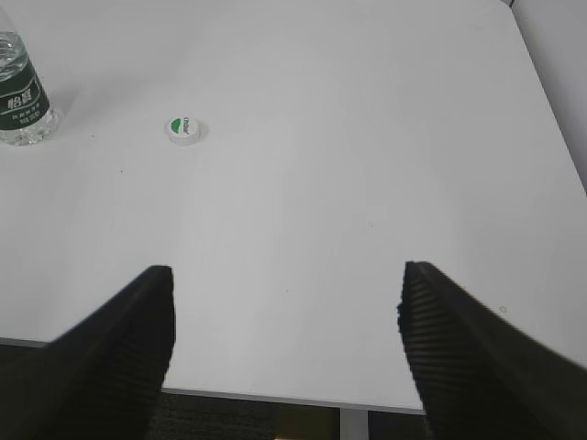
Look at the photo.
**depth of the point at [193, 28]
Measure in metres. Digits only.**
0.580

**So how far away from us is the point at [497, 138] in this picture in metres? Digits only.**
0.515

**how much further back is the point at [351, 400] compared to the point at [63, 402]
Measure in metres. Digits only.**
0.273

**Report the depth value at the point at [401, 102]. Measure in metres. Digits only.**
0.536

**Farther one, the point at [46, 291] or the point at [450, 121]?**
point at [450, 121]

